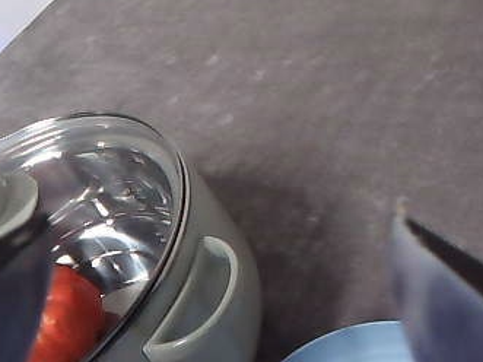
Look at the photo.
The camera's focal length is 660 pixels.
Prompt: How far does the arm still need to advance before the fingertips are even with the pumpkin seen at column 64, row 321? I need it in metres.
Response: Around 0.214 metres.

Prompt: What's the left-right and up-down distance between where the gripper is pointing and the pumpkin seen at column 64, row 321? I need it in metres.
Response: 0.096 metres left, then 0.200 metres down.

